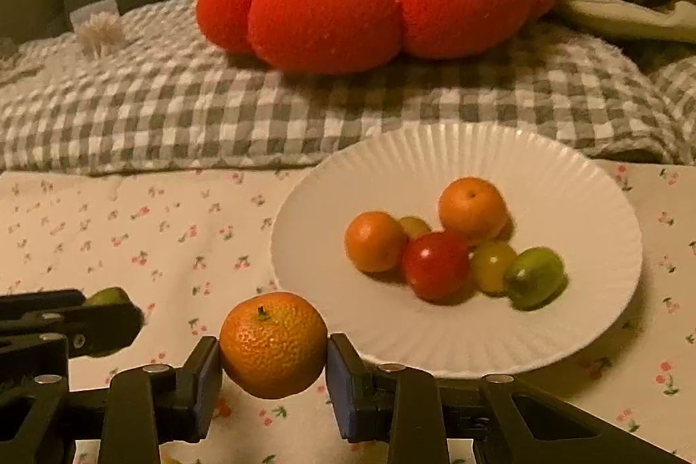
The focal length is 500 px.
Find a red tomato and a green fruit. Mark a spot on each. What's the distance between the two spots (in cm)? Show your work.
Red tomato: pixel (434, 261), depth ≈ 25.1 cm
Green fruit: pixel (534, 276), depth ≈ 21.8 cm
Gap in the image plane ≈ 4.3 cm
Depth gap = 25.1 − 21.8 = 3.3 cm
Straight-line distance = √(gap in the image plane² + depth gap²) = √(4.3² + 3.3²) = 5.4 cm
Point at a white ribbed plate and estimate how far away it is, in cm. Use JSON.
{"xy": [564, 204], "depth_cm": 26.7}
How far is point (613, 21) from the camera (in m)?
0.398
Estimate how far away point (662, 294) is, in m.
0.222
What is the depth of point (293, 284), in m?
0.255
